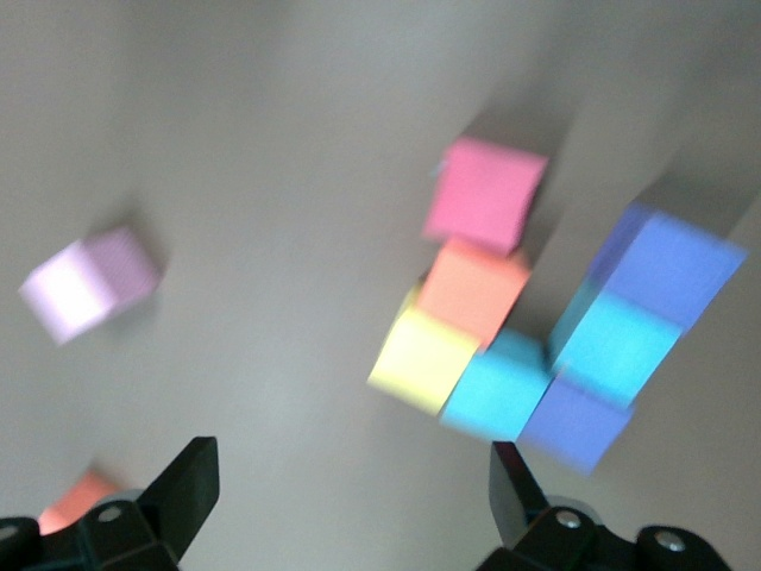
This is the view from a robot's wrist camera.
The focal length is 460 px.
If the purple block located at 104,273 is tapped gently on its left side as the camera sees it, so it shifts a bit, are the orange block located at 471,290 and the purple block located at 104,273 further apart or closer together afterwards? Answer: closer together
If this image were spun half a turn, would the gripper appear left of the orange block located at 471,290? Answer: no
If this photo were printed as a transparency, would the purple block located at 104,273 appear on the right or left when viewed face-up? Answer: left
